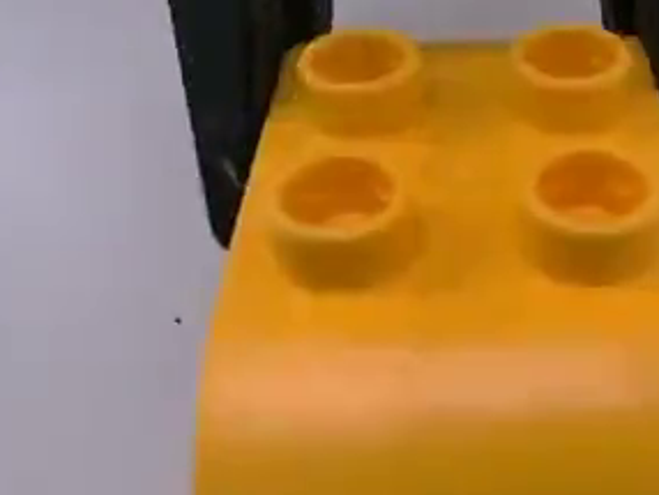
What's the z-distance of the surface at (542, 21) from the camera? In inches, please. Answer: Depth: 7.6 inches.
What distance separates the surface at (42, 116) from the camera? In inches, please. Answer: That's 7.6 inches.
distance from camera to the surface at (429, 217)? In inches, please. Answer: The depth is 2.5 inches.
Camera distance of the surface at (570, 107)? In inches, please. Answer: The depth is 2.7 inches.
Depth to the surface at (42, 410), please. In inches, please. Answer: Roughly 5.5 inches.
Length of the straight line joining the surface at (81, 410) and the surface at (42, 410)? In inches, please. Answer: About 0.2 inches, straight-line.
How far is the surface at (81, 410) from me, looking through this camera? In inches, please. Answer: 5.4 inches from the camera.
